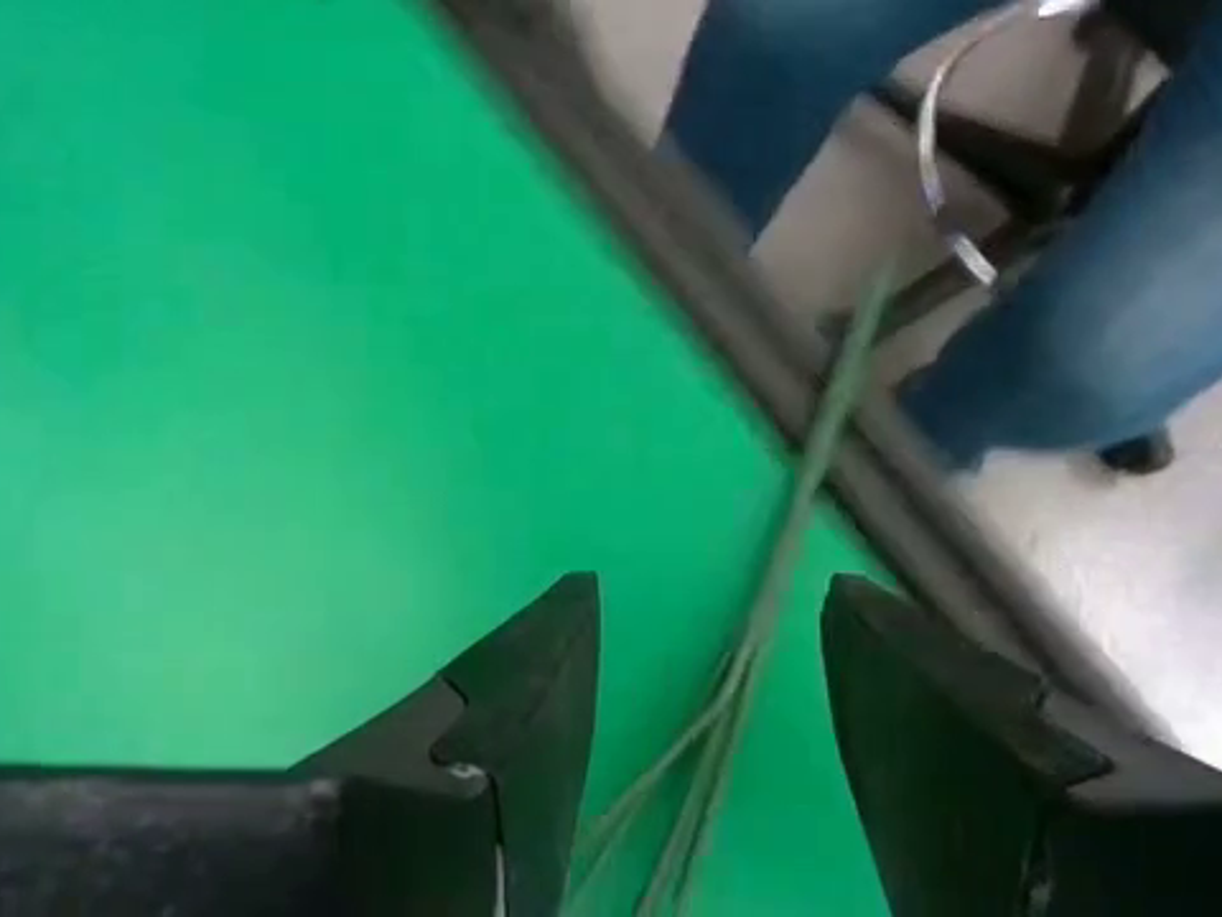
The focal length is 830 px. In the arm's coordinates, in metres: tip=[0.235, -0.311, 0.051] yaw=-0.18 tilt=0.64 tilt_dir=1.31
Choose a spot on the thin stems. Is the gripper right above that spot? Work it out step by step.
Thin stems: at (759, 625)
Where the gripper would land: (650, 646)
Error right in the image ~ 0.022 m
Error up in the image ~ 0.004 m
Image right, in the arm's axes = (cos(yaw), sin(yaw)) = (cos(-0.18), sin(-0.18)) = (0.984, -0.179)
Image up, in the arm's axes = (-sin(yaw), cos(yaw)) = (0.179, 0.984)
Move = error right * image right + error up * image up = 0.022 * (0.984, -0.179) + 0.004 * (0.179, 0.984) = (0.022, 0.000) m
New position = tip + move = (0.235, -0.311) + (0.022, 0.000) = (0.257, -0.311) m
Length of the move = sqrt(0.022**2 + 0.000**2) = 0.022 m
Lined up (within 0.02 m)? 0.022 >= 0.02, so no
